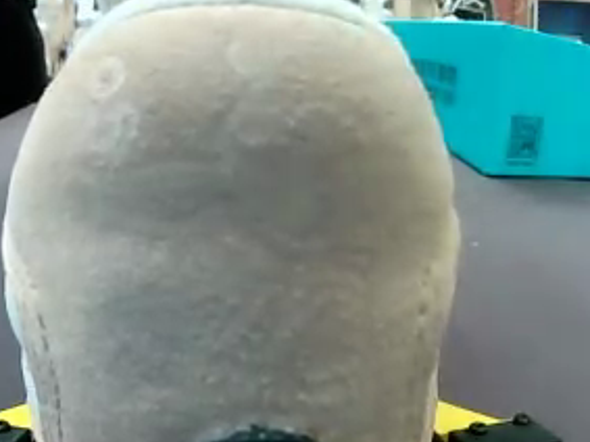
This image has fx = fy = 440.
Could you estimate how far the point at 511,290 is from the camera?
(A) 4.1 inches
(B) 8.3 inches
(B)
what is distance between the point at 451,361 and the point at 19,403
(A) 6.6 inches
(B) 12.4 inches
(A)
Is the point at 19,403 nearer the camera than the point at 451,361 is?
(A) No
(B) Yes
(B)
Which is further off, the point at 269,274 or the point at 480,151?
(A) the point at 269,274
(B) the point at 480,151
(B)
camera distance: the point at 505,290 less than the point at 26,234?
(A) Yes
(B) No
(B)
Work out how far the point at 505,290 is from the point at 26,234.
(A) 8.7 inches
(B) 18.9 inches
(A)
